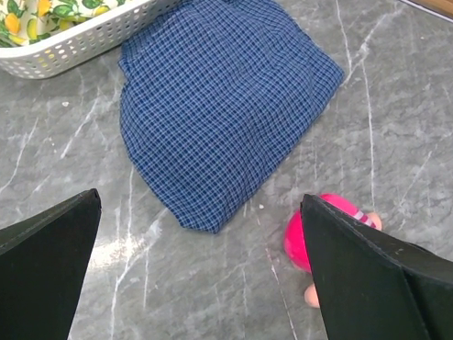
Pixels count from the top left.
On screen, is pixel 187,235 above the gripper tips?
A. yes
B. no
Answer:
B
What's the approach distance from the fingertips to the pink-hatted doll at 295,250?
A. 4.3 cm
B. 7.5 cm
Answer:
B
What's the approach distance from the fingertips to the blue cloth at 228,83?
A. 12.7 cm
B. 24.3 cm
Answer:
B
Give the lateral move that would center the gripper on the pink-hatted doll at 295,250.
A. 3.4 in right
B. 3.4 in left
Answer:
A
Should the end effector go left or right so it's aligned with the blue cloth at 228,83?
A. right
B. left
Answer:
A
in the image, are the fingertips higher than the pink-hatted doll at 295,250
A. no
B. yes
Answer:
B
